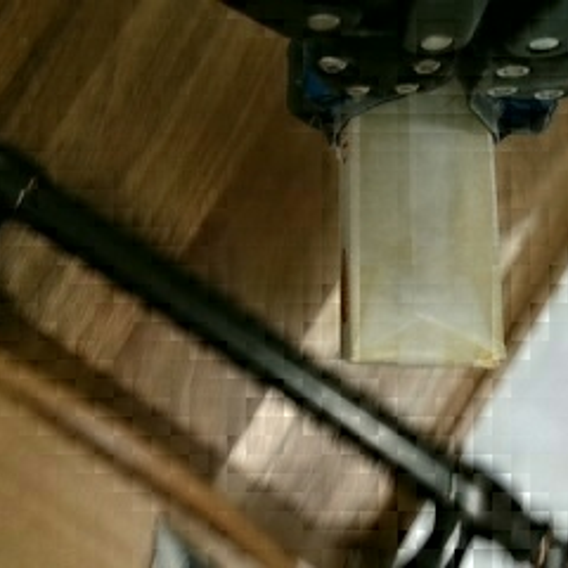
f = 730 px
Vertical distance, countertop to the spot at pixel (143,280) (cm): 8
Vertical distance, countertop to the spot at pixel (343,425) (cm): 8
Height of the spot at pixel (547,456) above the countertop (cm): 0
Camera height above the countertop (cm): 37
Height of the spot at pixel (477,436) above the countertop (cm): 0
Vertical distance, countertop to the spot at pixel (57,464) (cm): 3
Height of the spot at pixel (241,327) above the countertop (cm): 8
